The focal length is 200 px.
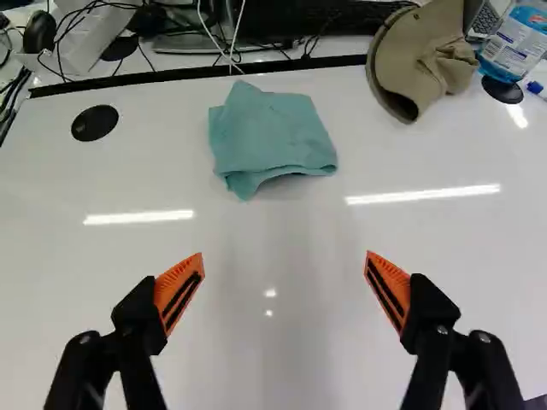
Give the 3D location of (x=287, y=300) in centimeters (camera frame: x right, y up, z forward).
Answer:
(0.8, -11.5, 26.8)

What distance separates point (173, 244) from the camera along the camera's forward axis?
0.967 ft

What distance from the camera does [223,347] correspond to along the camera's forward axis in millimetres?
248

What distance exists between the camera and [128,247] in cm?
29.3

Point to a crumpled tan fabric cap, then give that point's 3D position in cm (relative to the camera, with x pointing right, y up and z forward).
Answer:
(414, 61), at (27.2, 31.2, 40.9)

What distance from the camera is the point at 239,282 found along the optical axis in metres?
0.28

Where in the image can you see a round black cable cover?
(95, 124)

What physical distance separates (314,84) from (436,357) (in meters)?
0.47

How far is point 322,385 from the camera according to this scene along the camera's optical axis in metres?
0.23

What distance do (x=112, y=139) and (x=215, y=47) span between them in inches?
11.27

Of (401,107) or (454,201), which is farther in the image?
(401,107)

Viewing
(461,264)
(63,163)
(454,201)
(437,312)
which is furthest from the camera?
(63,163)

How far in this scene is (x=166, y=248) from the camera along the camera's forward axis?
292 millimetres

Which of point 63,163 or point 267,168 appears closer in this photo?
point 267,168

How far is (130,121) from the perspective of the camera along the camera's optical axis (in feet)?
1.25

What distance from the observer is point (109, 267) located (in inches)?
11.11

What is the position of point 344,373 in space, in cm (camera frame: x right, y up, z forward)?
(7.5, -19.0, 23.8)

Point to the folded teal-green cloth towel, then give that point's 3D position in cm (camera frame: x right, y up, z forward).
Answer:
[267, 137], at (-2.1, 11.7, 31.4)

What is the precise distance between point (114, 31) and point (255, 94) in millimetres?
406

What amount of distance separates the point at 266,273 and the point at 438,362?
0.21 metres
